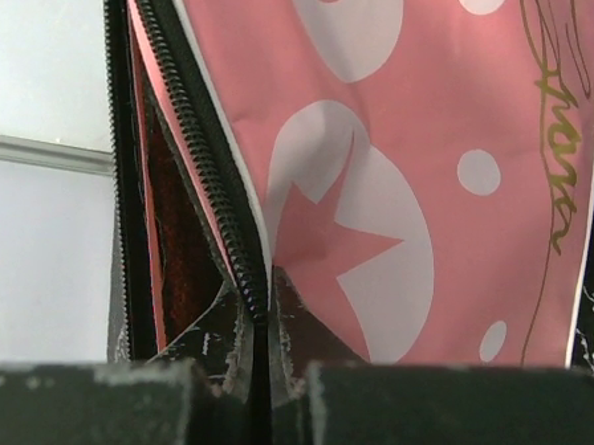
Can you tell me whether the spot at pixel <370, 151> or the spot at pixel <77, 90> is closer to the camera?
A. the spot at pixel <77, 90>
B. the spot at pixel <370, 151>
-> B
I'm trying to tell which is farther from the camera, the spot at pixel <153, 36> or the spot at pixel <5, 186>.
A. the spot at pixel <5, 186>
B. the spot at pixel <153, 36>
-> A
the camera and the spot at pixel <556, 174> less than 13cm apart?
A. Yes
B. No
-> B
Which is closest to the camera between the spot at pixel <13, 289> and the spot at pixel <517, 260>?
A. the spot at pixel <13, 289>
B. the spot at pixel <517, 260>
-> B
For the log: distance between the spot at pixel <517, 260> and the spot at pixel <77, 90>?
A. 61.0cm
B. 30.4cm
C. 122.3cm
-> A
